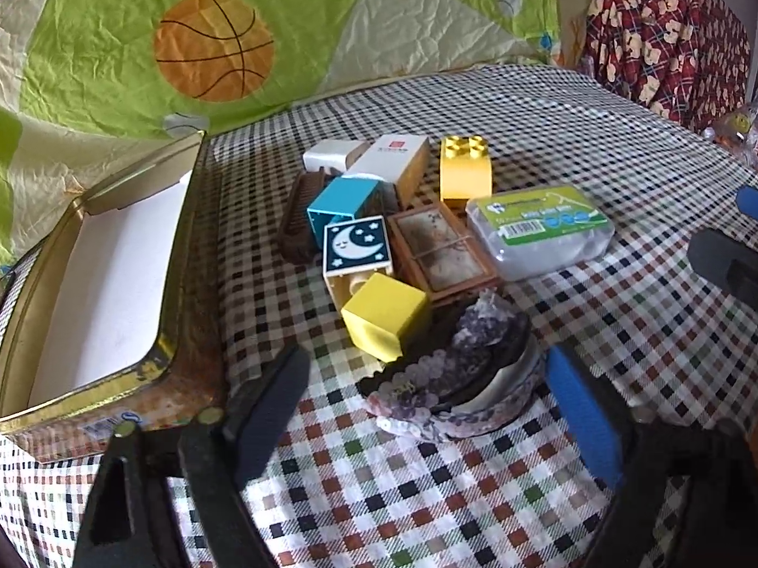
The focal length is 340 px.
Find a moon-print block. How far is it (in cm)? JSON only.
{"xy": [356, 246], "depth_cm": 15.7}
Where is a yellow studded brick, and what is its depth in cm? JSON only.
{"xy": [465, 168], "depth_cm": 20.4}
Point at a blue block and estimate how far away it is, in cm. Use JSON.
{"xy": [343, 204], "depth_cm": 18.5}
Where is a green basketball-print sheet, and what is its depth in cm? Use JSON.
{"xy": [216, 17], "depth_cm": 26.7}
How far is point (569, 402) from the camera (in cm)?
8.7
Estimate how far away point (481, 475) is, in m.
0.105
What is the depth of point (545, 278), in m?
0.176
